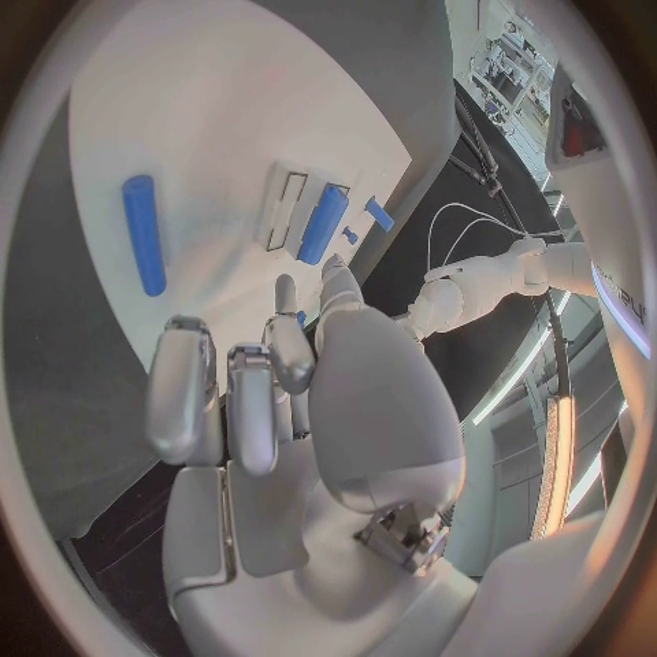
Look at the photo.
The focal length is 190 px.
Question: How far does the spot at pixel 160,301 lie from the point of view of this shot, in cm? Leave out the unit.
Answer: 9.8

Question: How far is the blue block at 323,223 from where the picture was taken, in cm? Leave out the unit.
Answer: 15.2

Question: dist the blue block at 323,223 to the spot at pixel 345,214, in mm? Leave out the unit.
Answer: 85

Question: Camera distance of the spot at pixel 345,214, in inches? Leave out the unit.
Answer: 8.6

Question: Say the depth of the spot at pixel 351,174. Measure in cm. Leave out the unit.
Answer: 17.1

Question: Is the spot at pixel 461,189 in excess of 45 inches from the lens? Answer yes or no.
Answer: no

